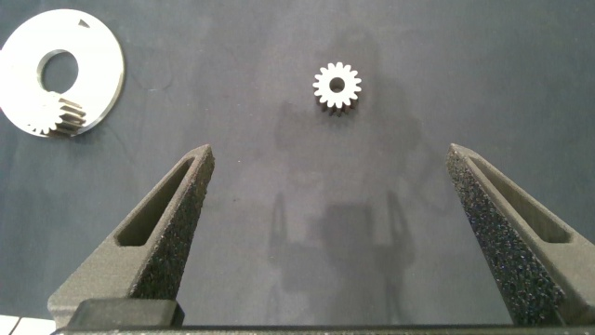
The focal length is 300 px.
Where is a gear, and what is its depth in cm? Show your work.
Location: (337, 88)
Edge pixels: (329, 108), (343, 65)
Size in the image = sqrt((343 - 329)**2 + (108 - 65)**2) = 45 px
True size ~ 4.1 cm
Depth = focal length * true size / size in the image = 300 * 4.1 / 45 = 27.3 cm
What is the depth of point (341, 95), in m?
0.264
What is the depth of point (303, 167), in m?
0.286
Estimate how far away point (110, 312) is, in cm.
6.1
